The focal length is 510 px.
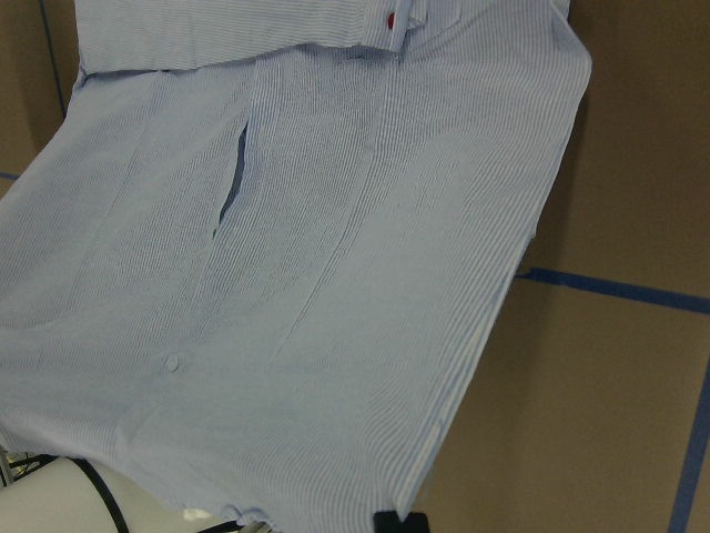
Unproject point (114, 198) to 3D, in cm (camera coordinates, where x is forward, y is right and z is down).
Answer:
(41.3, -19.5, -5.4)

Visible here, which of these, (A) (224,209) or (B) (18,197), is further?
(B) (18,197)

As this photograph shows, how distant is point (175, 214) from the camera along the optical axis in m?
0.375

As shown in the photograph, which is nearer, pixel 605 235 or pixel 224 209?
pixel 605 235

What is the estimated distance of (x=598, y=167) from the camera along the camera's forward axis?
319 mm

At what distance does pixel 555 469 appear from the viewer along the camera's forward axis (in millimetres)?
398

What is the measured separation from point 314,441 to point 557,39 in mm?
271

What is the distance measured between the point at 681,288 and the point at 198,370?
11.43 inches

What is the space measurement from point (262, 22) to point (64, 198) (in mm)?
218

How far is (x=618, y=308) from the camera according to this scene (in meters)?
0.335

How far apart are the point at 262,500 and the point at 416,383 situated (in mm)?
77

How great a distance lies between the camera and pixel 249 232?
34.3cm

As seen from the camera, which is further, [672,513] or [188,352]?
[672,513]

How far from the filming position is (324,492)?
0.603 feet

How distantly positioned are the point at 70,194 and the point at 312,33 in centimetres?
24.2

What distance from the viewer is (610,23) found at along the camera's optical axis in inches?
11.51

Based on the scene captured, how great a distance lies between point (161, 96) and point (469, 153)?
10.90 inches

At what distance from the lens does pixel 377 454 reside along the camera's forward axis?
0.629 feet

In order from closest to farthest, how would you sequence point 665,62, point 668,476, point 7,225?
point 665,62
point 668,476
point 7,225

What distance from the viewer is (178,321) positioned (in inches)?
12.72

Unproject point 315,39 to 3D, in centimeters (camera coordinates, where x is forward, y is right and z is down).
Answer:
(35.8, -2.8, -15.7)

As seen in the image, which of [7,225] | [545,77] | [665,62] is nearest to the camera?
[665,62]

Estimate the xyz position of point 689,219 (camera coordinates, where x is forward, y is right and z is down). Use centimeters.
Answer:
(29.7, 19.4, -2.6)
